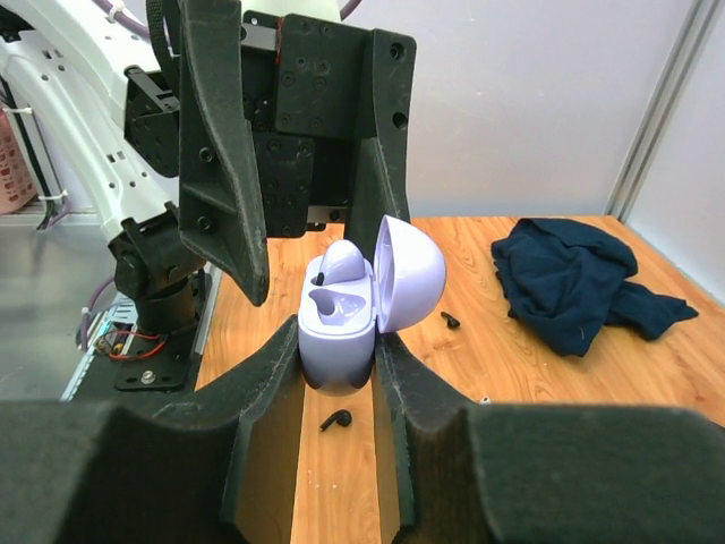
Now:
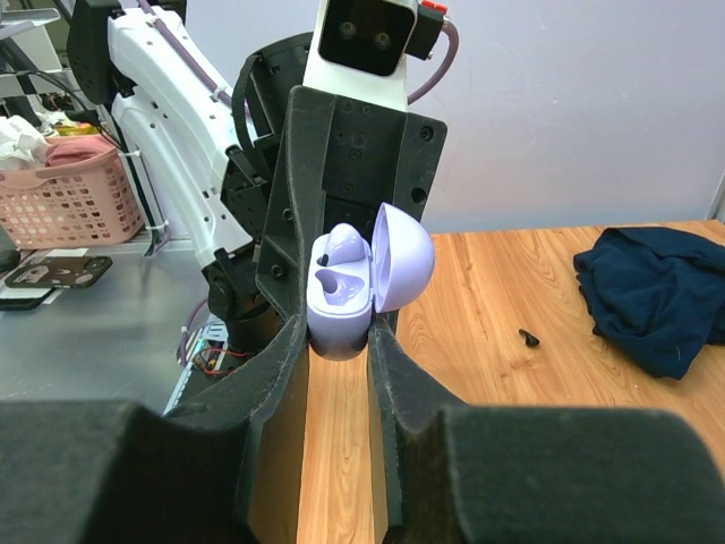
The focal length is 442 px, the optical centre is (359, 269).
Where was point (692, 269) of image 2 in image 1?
[594, 257]
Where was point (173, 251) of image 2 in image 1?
[73, 225]
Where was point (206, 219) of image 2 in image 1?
[112, 185]
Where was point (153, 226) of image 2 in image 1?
[48, 196]
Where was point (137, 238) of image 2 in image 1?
[28, 209]
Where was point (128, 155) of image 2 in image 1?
[16, 112]
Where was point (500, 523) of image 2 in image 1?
on the gripper
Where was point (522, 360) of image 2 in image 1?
[444, 342]
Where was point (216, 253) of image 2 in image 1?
[124, 223]
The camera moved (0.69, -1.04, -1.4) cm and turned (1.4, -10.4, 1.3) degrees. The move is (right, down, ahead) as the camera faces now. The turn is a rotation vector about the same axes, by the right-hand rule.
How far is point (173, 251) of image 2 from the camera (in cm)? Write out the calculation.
In image 1: (73, 225)
Lens distortion: small
With the camera's turn undone = (73, 225) rotated by (-1.4, 10.4, -1.3) degrees = (176, 244)
Disparity in y = 244 − 251 = -7 px, too small to triangulate
Depth ≈ 79.2 cm
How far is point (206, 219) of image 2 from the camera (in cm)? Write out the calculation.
In image 1: (112, 185)
Lens distortion: small
With the camera's turn undone = (112, 185) rotated by (-1.4, 10.4, -1.3) degrees = (208, 207)
Disparity in y = 207 − 219 = -12 px
Pixels from centre = 207 − 269 = -62 px
Depth = (focal length × move down − pixels from centre × move ahead) ÷ disparity = (442 × (-1.04) − (-62) × (-1.4)) ÷ (-12) = (-459.68 − 86.8) ÷ (-12) = -546.48 ÷ (-12) = 45.5 cm
